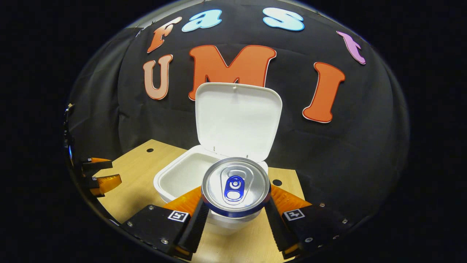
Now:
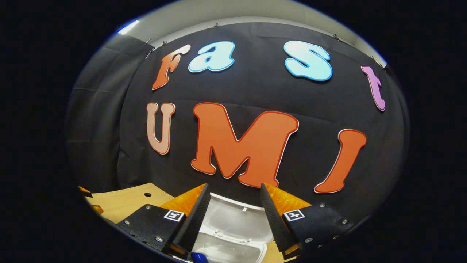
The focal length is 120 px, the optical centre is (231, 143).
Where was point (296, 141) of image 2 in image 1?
[276, 65]
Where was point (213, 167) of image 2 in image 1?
hidden
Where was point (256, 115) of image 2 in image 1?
[241, 48]
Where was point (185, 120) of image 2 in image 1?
[181, 64]
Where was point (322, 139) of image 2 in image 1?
[298, 66]
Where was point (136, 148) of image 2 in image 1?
[135, 104]
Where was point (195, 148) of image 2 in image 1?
[192, 81]
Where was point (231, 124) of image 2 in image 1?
[222, 56]
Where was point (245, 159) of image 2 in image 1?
[235, 80]
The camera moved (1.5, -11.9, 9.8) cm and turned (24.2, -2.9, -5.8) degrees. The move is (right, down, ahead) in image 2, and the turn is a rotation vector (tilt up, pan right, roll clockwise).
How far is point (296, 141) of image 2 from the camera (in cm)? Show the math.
In image 1: (276, 65)
Lens distortion: too large to triangulate
Estimated depth ≈ 29.3 cm
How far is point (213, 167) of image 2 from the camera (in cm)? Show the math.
In image 1: hidden, so can't triangulate
Estimated depth ≈ 39.0 cm
